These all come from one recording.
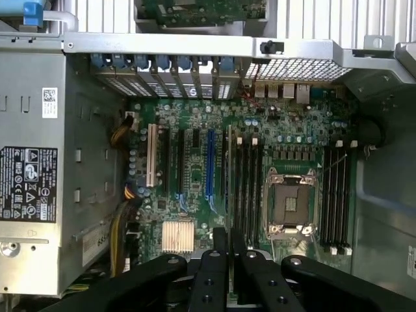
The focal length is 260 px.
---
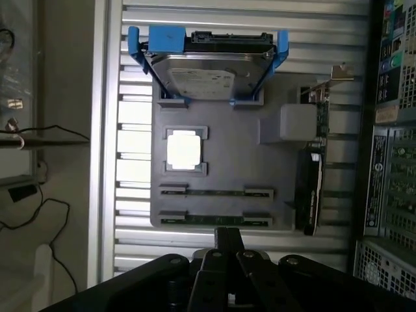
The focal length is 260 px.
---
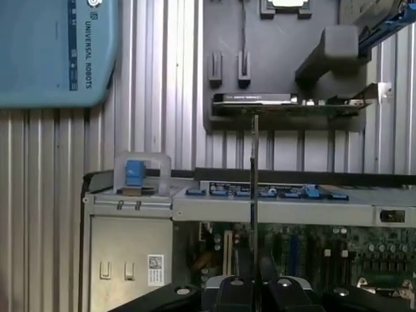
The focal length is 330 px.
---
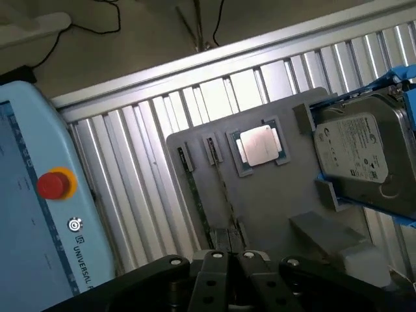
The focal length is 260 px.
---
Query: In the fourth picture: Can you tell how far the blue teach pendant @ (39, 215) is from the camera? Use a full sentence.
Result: The image puts the blue teach pendant @ (39, 215) at a depth of 29.3cm.
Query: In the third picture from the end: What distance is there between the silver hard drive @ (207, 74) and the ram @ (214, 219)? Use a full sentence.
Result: The direct distance between the silver hard drive @ (207, 74) and the ram @ (214, 219) works out to 19.3cm.
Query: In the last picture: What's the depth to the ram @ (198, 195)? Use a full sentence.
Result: The ram @ (198, 195) appears at a camera distance of 32.0cm.
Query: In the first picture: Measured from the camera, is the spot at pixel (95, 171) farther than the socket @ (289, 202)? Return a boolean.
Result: False
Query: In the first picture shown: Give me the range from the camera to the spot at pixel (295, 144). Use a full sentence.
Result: The spot at pixel (295, 144) is at a depth of 35.8cm.
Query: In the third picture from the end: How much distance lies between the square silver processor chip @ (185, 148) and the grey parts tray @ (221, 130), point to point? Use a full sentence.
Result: From the square silver processor chip @ (185, 148) to the grey parts tray @ (221, 130) it is 5.3cm.
